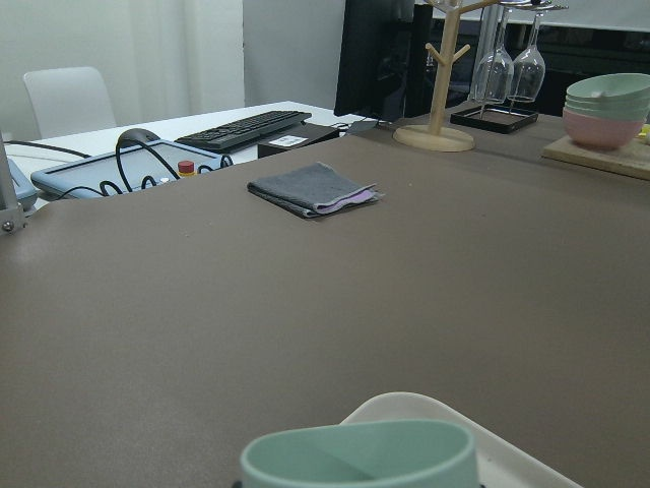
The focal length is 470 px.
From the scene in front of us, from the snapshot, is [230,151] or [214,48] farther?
[214,48]

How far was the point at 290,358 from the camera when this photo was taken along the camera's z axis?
31.8cm

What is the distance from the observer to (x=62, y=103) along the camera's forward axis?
1.961 metres

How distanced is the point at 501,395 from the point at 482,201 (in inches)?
14.02

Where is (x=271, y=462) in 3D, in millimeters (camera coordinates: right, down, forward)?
(-22, 89, 196)

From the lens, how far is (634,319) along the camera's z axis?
383 millimetres

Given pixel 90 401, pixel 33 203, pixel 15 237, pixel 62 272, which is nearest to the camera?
pixel 90 401

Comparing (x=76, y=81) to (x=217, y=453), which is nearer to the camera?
(x=217, y=453)

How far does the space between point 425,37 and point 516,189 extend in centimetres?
54.6

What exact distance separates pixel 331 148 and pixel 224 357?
536mm

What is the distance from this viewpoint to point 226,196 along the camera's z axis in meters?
0.572

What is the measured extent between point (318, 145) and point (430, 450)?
0.659 metres

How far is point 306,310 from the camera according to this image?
36.9cm

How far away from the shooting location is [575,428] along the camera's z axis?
0.907ft

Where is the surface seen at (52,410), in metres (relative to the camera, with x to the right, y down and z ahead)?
(-0.154, 0.092, 0.266)

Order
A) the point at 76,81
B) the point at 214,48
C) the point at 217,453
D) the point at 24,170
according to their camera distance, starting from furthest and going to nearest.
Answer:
the point at 214,48 → the point at 76,81 → the point at 24,170 → the point at 217,453

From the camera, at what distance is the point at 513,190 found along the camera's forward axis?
655 millimetres

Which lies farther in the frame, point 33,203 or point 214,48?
point 214,48

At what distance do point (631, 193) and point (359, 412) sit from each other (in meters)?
0.606

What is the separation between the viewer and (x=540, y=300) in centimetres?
40.3

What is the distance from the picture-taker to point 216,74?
2423mm

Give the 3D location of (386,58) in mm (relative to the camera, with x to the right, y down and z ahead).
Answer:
(133, -413, 1036)

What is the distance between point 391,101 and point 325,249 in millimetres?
794
